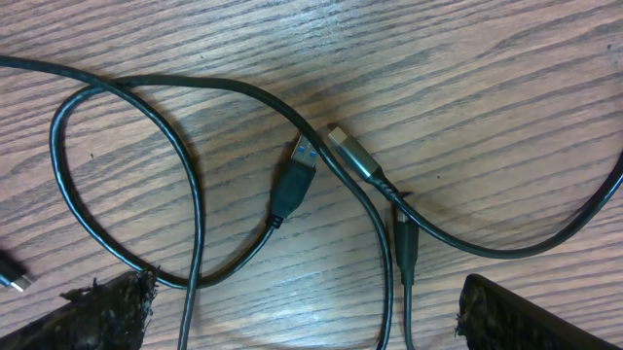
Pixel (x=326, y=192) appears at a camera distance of 16.1 centimetres.
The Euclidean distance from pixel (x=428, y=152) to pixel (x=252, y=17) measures 10.4 centimetres.
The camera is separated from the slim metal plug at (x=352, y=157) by 14.8 centimetres.
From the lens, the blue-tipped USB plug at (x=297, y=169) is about 15.0 centimetres away.
